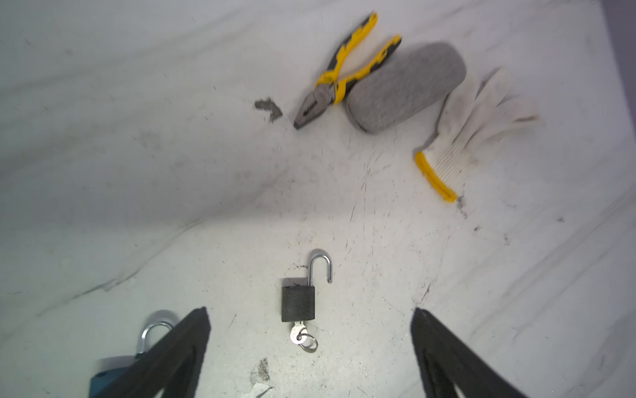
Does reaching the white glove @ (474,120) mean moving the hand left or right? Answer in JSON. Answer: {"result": "right"}
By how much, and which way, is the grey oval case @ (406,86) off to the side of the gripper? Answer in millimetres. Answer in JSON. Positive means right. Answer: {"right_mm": 105}
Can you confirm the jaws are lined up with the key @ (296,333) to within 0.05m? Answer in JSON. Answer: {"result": false}
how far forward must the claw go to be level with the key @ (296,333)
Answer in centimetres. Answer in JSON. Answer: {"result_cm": 7.7}
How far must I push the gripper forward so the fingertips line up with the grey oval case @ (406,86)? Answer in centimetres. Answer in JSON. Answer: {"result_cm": 20.4}
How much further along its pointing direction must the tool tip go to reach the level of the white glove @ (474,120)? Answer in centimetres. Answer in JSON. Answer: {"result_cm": 23.1}
